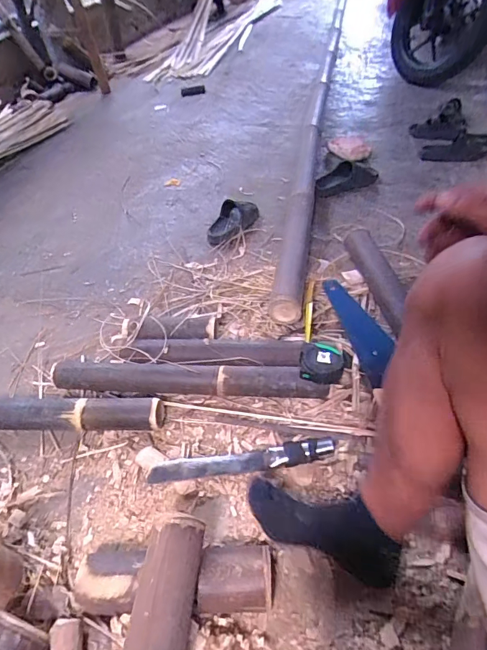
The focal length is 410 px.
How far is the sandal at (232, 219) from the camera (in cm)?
125.0
